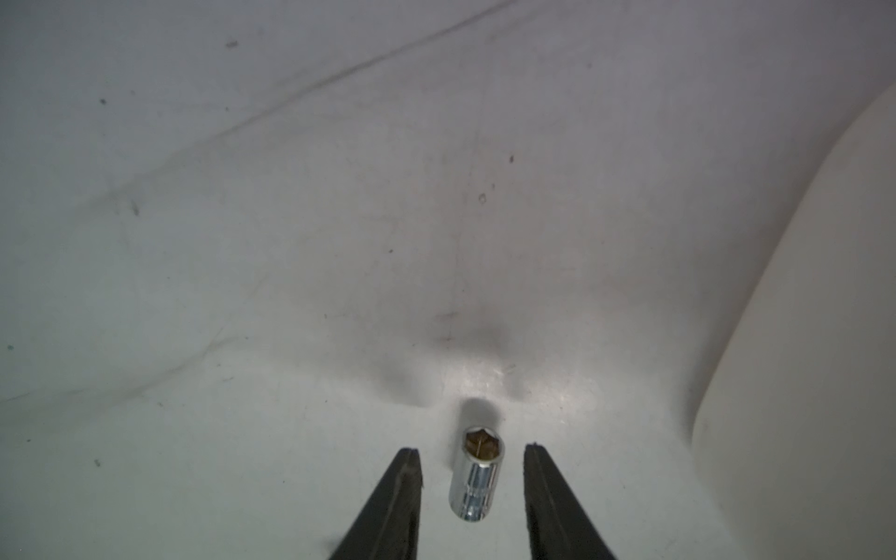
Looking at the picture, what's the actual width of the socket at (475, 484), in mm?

16mm

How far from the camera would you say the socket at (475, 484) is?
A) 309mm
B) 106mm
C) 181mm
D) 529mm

B

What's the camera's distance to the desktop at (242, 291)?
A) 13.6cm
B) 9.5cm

B

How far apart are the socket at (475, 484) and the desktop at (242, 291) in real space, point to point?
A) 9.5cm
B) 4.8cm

A

